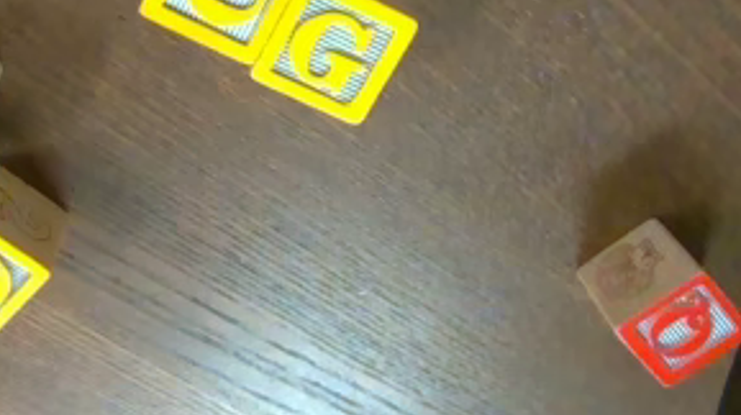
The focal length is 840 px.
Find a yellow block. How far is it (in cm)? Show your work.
Pixel: (342, 39)
Edges: (277, 20), (387, 75)
Size in pixels = √((387 − 277)² + (75 − 20)²) = 123 px
Actual size ≈ 3.0 cm
Depth = focal length × actual size ÷ size in pixels = 840 × 3.0 ÷ 123 = 20.5 cm
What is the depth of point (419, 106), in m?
0.24
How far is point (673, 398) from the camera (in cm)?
28.6
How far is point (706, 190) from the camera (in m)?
0.25
